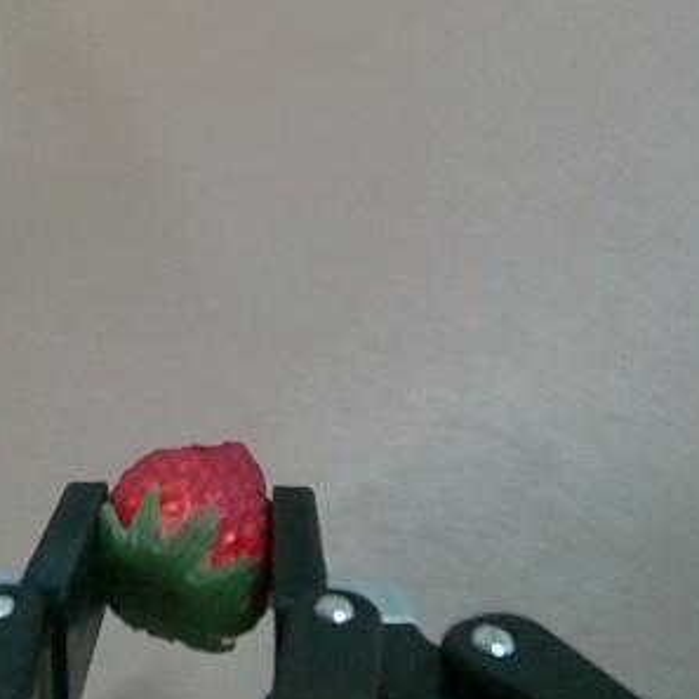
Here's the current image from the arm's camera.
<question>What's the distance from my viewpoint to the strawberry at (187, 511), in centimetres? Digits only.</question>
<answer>14.0</answer>
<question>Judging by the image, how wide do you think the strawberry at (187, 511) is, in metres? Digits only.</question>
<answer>0.026</answer>
